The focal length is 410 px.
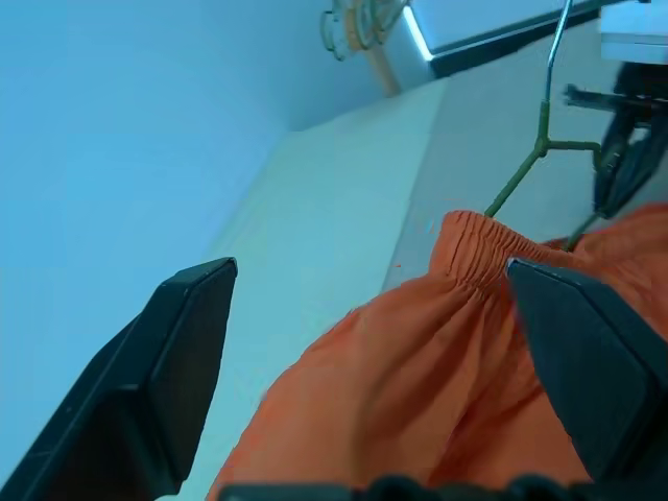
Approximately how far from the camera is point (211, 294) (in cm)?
8.5

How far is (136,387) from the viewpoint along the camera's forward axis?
60 mm

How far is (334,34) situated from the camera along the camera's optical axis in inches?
26.81

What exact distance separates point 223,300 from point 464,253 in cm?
14.0

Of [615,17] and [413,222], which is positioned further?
[413,222]

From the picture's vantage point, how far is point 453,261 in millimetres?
204

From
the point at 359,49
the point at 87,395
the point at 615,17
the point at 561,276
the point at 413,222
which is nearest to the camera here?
the point at 87,395

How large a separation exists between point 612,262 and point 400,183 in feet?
1.122

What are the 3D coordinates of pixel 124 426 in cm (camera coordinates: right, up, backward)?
(-3.2, -2.6, -6.2)

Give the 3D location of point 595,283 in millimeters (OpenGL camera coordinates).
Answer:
(53, -6, -82)

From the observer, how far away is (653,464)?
0.202ft

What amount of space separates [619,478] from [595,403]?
0.012 meters

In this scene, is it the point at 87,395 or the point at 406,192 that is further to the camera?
the point at 406,192

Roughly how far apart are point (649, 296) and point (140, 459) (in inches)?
11.02

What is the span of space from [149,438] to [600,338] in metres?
0.078

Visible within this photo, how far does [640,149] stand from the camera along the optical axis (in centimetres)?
26.7

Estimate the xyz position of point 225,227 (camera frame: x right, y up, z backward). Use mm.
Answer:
(-201, 48, -776)

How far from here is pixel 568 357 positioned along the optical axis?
81 mm

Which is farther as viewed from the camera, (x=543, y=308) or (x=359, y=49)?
(x=359, y=49)

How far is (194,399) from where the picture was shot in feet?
0.249

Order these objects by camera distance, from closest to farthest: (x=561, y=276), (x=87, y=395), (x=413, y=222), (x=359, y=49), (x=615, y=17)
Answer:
(x=87, y=395), (x=561, y=276), (x=615, y=17), (x=413, y=222), (x=359, y=49)

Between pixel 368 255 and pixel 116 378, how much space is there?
44.9 cm

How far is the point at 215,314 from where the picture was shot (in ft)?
0.291
